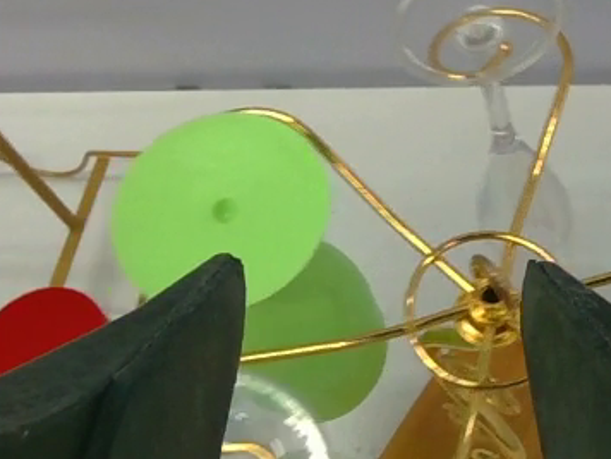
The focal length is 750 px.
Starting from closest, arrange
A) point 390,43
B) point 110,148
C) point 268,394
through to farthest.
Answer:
point 268,394, point 390,43, point 110,148

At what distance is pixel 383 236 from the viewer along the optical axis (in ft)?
2.075

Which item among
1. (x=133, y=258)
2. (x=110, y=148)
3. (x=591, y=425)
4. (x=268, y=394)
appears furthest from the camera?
(x=110, y=148)

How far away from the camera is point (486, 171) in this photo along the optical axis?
2.060 ft

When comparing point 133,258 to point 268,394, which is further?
point 133,258

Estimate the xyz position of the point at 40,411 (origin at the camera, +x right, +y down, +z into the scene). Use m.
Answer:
(-0.025, 0.017, 0.076)

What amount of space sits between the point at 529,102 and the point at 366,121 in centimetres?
15.3

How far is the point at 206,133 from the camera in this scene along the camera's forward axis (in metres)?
0.277

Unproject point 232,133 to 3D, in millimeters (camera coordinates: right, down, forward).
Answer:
(-26, -35, 276)

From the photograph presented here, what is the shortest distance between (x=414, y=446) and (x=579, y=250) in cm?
20.8

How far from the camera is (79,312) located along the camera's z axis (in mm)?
472

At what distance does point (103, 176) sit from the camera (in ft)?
2.357

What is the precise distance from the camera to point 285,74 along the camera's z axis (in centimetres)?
72.0

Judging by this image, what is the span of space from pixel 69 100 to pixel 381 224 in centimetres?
35.3

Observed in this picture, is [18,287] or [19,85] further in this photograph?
[19,85]

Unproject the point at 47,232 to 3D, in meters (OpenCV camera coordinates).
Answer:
(-0.228, 0.002, 0.700)

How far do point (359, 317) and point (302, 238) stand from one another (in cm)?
10.6

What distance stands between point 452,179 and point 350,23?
164 millimetres

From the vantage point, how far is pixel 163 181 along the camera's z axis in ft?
0.888

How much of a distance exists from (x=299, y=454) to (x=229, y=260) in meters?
0.102

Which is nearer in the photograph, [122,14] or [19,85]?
[122,14]

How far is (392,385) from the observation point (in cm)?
57.1

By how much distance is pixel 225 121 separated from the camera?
0.278 metres
